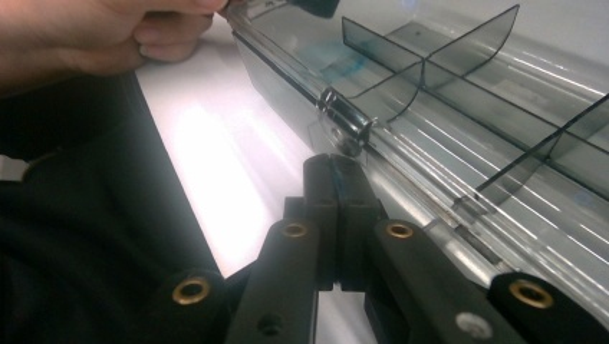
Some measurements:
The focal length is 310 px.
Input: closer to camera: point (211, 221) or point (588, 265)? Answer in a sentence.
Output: Point (588, 265) is closer.
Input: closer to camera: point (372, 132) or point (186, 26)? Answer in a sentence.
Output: Point (372, 132) is closer.
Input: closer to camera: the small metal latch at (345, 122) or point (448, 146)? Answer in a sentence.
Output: The small metal latch at (345, 122) is closer.
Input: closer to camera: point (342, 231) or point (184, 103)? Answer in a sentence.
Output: Point (342, 231) is closer.
